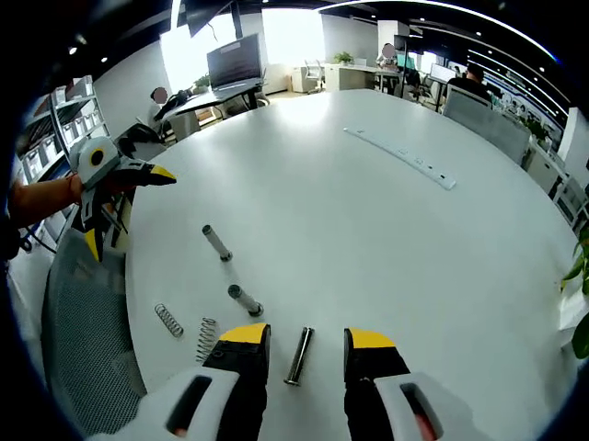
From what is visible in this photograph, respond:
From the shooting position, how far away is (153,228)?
285 millimetres

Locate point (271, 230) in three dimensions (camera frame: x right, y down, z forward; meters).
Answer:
(-0.043, -0.006, 0.256)

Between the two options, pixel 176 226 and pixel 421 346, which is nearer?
pixel 421 346

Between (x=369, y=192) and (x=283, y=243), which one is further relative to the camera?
(x=369, y=192)

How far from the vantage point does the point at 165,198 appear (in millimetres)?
336

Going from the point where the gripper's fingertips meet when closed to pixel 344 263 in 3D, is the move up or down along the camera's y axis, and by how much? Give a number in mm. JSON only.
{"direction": "up", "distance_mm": 29}

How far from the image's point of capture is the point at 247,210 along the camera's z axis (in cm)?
28.3

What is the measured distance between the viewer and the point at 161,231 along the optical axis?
27.8 cm

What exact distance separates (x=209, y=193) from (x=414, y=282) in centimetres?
35.0

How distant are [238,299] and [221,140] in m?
0.499

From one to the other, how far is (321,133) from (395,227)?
0.312 metres

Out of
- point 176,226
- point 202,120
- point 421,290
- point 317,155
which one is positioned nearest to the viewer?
point 421,290

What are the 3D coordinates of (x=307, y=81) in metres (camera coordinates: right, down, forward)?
(0.086, -3.252, 3.201)

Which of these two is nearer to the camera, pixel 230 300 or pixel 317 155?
pixel 230 300

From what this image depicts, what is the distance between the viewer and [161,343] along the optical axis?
0.164 meters

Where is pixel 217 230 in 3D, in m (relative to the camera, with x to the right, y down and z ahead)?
(-0.125, -0.006, 0.265)

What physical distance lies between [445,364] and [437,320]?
5.4 cm

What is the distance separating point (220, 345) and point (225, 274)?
15.1cm

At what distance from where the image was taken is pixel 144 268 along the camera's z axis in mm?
232

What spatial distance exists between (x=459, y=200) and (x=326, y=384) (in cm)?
34.8

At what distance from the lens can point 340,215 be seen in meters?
0.262

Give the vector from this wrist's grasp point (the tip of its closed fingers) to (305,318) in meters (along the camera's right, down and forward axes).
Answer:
(-0.003, 0.022, 0.058)

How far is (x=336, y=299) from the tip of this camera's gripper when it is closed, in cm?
7.4

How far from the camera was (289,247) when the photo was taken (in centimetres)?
23.7

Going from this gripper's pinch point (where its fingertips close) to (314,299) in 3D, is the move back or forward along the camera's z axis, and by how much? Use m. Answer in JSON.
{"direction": "forward", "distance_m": 0.069}

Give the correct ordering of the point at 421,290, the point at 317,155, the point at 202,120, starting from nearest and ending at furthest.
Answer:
the point at 421,290
the point at 317,155
the point at 202,120

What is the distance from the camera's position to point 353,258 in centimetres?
22.0
